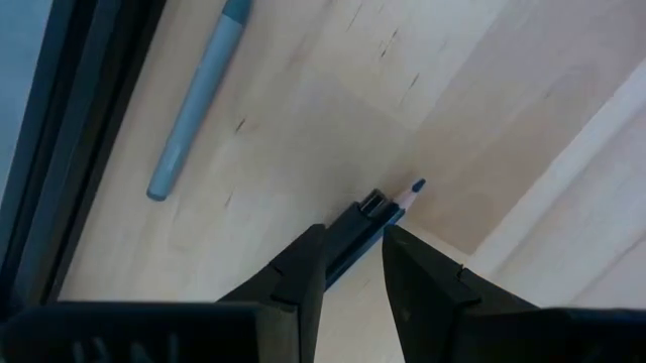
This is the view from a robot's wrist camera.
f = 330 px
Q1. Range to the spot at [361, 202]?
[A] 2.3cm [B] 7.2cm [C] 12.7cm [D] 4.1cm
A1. C

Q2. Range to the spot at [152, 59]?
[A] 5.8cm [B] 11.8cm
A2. B

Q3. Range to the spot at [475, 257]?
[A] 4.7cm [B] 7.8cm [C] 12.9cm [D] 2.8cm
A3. C

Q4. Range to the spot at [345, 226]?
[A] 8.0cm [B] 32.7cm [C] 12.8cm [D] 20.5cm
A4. C

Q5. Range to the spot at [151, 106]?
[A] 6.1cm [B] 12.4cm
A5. B

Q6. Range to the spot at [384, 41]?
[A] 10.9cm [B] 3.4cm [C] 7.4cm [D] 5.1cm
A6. A

